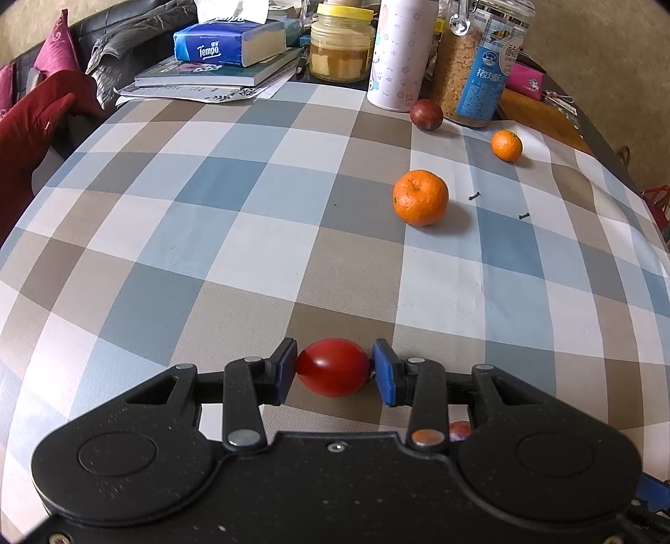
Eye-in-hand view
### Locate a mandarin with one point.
(421, 197)

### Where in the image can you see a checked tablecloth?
(235, 234)

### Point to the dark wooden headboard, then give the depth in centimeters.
Not in frame

